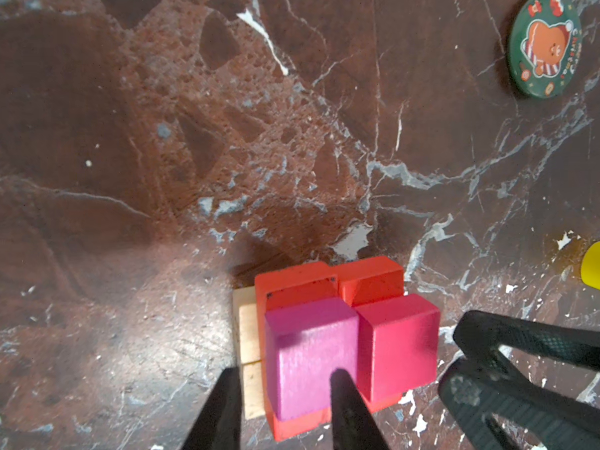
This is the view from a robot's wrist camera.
For someone facing the camera, would it be right to tell them the magenta cube at pixel (311, 355) is on their right compared to the green round badge?
A: no
B: yes
B
In the camera image, is it false that the green round badge isn't on the magenta cube at pixel (311, 355)'s left?
A: yes
B: no
B
Trimming the picture strip by strip from its top, does the magenta cube at pixel (311, 355) survive longer than the green round badge?
A: yes
B: no
A
If the green round badge were moved to exactly where the magenta cube at pixel (311, 355) is, would it look bigger in the photo?
A: no
B: yes
B
